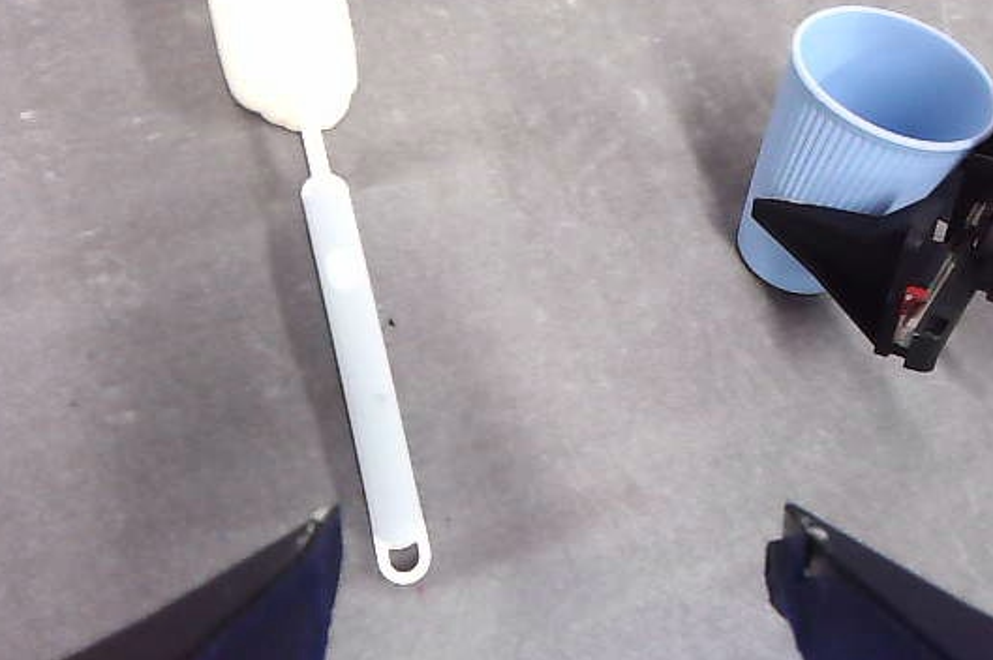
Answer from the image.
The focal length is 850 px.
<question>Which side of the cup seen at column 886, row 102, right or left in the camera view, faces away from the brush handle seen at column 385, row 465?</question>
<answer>Right.</answer>
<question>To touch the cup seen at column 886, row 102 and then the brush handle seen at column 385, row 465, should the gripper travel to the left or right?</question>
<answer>Left.</answer>
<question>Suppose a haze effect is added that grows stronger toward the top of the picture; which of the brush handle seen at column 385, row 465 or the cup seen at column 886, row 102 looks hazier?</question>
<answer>The cup.</answer>
